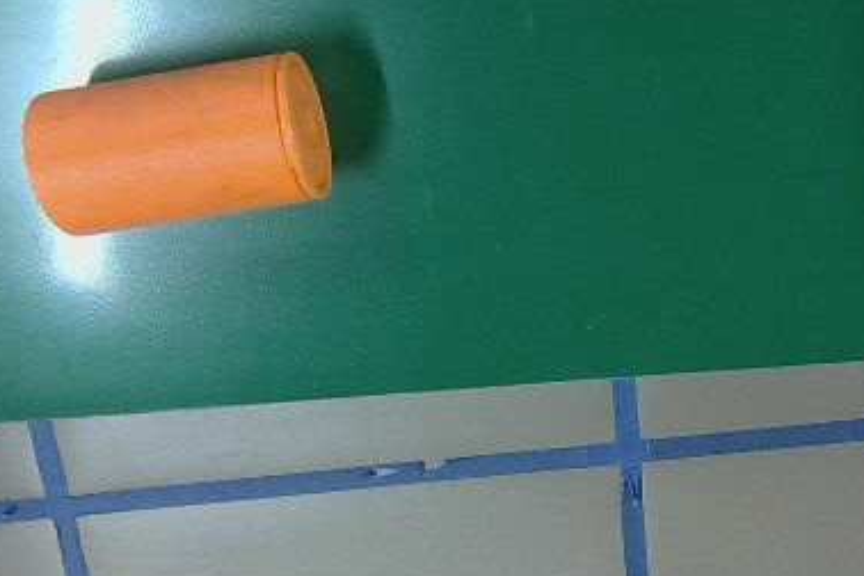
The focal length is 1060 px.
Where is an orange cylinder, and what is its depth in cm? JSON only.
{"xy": [220, 138], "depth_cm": 31.9}
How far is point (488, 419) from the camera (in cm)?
44.9
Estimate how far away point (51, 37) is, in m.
0.341
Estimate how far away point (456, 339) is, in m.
0.364
